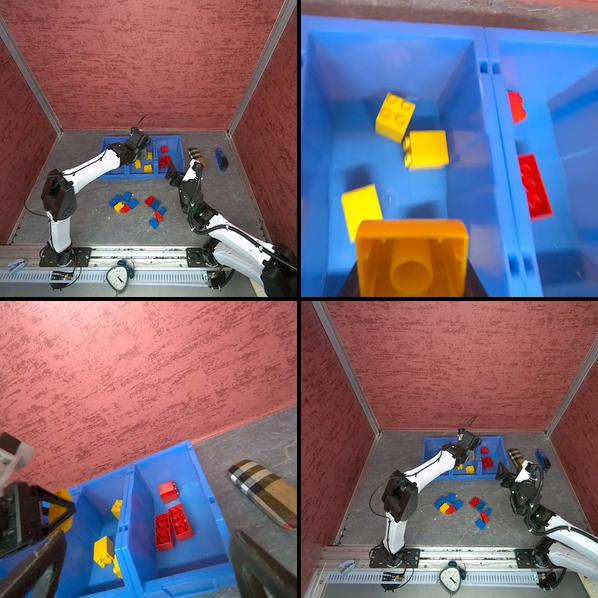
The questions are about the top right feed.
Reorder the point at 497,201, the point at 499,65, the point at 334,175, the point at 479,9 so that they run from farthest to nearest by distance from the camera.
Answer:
the point at 479,9 > the point at 334,175 > the point at 499,65 > the point at 497,201

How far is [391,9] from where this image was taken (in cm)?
31.3

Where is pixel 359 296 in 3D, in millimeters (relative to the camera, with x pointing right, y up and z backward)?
(-29, -44, -76)

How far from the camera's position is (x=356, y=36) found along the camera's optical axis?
0.17 m

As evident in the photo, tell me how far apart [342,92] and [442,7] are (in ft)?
0.64

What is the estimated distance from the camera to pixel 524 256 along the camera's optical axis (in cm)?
17.2

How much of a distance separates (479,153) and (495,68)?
0.221ft

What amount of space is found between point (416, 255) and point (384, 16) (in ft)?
1.04

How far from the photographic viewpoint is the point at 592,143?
29.1 centimetres

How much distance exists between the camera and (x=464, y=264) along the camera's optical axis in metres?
0.08

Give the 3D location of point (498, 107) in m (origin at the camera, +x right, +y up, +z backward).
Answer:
(0.036, 0.030, -0.193)

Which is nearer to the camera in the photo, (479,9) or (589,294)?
(589,294)

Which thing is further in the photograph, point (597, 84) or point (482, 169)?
point (597, 84)

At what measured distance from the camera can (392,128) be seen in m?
0.24

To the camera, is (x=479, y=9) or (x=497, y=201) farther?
(x=479, y=9)

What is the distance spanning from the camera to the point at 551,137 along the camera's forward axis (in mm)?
336

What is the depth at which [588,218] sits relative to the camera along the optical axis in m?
0.30

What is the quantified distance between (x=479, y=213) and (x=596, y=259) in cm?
17.3

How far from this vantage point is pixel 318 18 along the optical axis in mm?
164

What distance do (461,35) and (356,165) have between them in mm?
162

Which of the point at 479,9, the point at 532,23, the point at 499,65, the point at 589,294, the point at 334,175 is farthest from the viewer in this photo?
the point at 532,23

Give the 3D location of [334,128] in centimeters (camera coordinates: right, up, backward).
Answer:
(-12.8, 2.0, -25.1)
